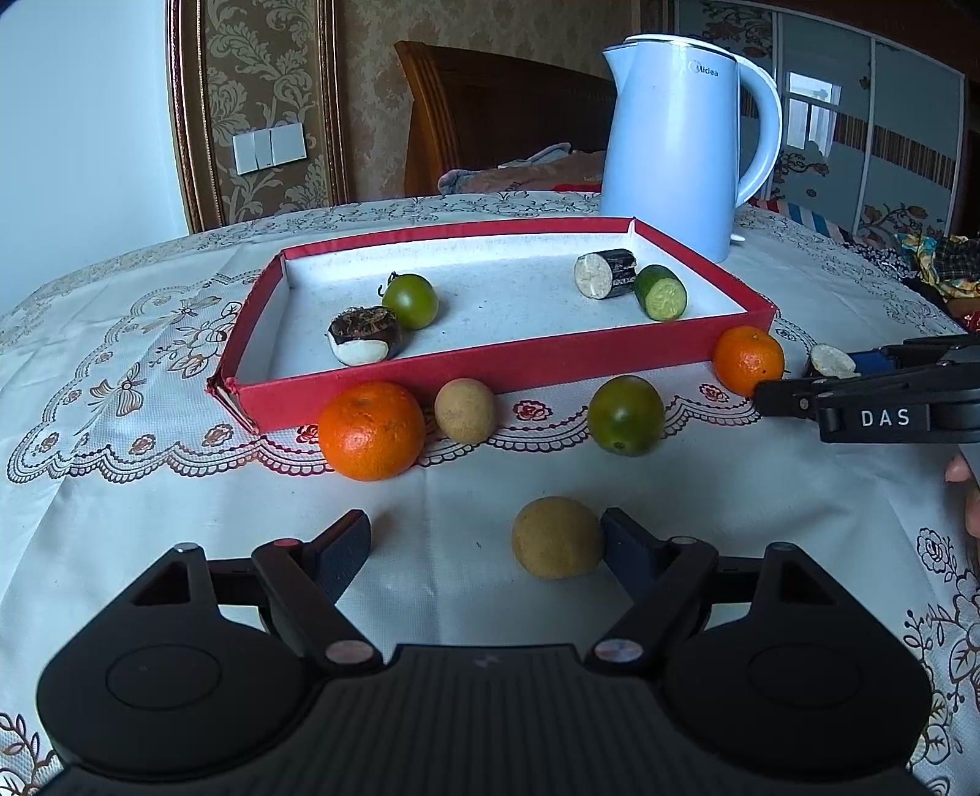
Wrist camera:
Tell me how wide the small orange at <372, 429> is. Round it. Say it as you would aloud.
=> four centimetres
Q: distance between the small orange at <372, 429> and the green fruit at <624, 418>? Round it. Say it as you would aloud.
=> ten centimetres
